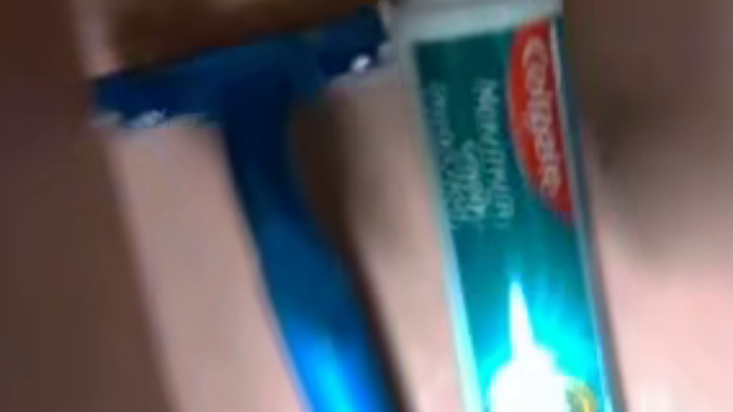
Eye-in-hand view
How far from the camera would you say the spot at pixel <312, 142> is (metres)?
About 0.127 m.
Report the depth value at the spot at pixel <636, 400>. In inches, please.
About 5.2 in.
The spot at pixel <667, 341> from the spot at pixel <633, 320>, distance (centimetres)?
About 0.7 cm.
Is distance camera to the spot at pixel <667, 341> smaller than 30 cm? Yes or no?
Yes.
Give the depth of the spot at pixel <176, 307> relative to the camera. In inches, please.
About 5.5 in.
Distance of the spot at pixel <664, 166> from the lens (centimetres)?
About 12.1 cm.
